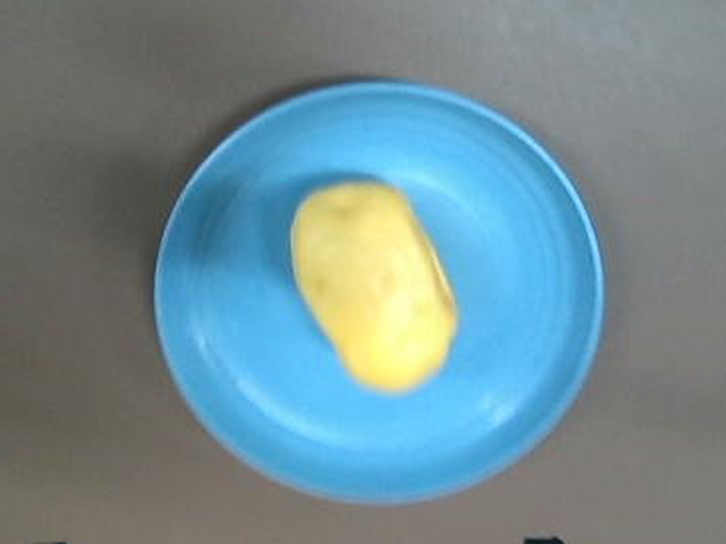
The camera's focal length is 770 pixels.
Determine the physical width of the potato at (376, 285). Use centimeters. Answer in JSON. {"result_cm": 5.6}
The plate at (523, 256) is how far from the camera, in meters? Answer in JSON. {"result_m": 0.340}
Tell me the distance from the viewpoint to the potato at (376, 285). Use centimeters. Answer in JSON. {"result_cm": 30.2}
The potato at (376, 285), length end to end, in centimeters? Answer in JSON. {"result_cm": 8.9}
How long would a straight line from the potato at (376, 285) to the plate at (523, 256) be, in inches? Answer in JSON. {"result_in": 3.0}
